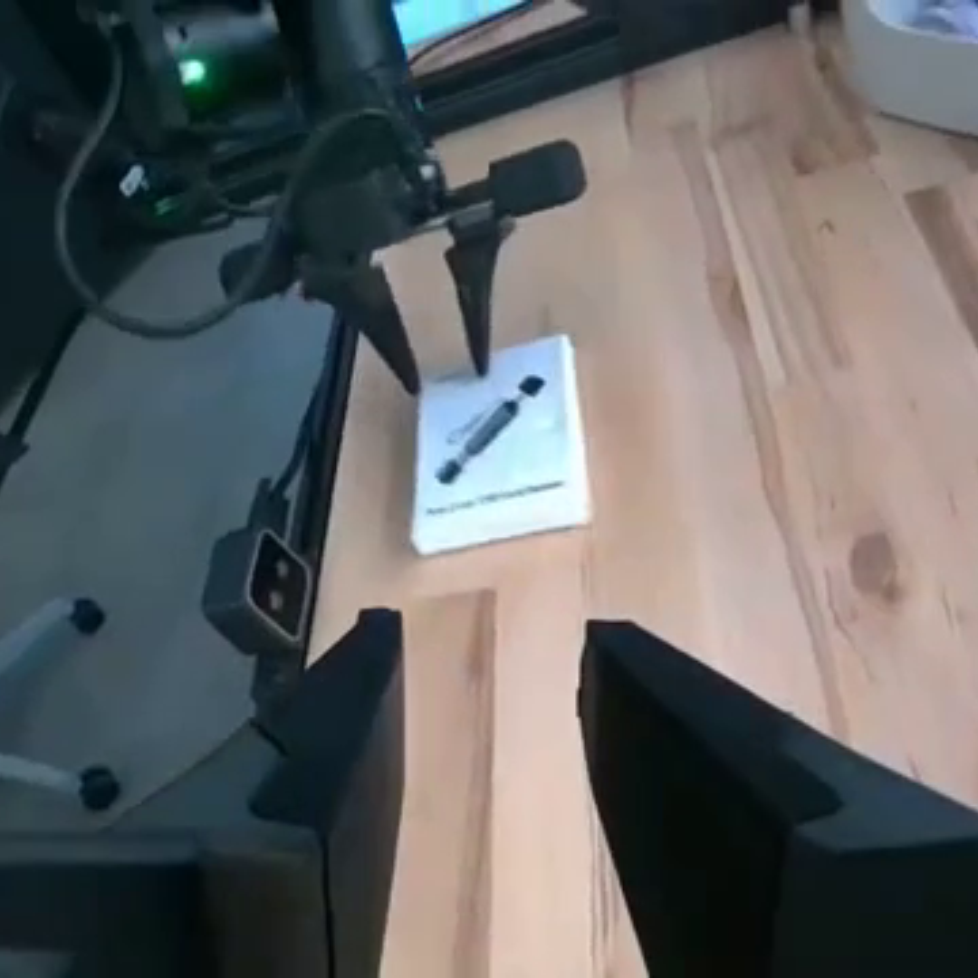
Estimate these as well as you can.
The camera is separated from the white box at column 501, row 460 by 43.0 cm.
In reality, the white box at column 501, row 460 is 8.5 cm wide.
